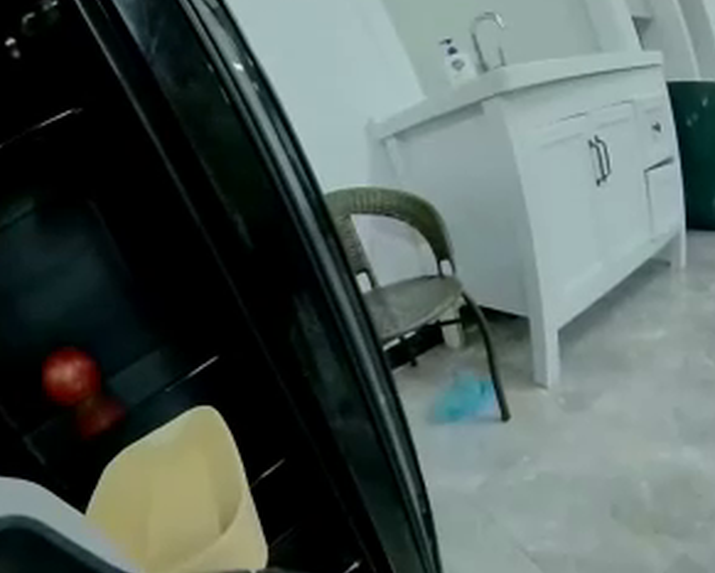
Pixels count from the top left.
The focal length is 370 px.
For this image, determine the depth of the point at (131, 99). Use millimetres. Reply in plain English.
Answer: Relative to the camera, the point at (131, 99) sits at a depth of 230mm.
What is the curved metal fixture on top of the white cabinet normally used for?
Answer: Running water for washing
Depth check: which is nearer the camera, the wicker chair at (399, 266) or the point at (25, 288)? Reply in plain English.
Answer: Measured from the camera, the closer of the wicker chair at (399, 266) and the point at (25, 288) is the point at (25, 288).
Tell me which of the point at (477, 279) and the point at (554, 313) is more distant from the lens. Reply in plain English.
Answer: Of the point at (477, 279) and the point at (554, 313), the one sitting further away is the point at (477, 279).
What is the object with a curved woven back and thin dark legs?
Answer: It is a chair with armrests.
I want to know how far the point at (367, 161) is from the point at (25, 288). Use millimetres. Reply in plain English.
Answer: As the crow flies, the point at (367, 161) to the point at (25, 288) is 995mm.
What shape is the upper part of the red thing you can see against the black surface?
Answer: Round, like a ball
